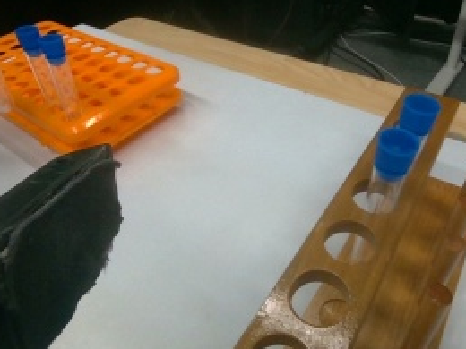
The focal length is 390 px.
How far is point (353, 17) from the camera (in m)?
2.04
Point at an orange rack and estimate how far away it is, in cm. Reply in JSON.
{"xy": [126, 81], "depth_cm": 36.1}
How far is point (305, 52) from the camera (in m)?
1.72
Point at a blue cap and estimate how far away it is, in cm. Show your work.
Location: (422, 108)
Edges: (403, 105), (434, 120)
Size in the image = √((434 − 403)² + (120 − 105)²) = 34 px
Actual size ≈ 1.5 cm
Distance = focal length × actual size ÷ size in the image = 390 × 1.5 ÷ 34 = 17.2 cm
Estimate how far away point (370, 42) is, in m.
1.91
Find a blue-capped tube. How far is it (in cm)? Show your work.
Location: (52, 42)
Edges: (48, 34), (76, 117)
Size in the image = √((76 − 48)² + (117 − 34)²) = 88 px
Actual size ≈ 6.7 cm
Distance = focal length × actual size ÷ size in the image = 390 × 6.7 ÷ 88 = 29.7 cm
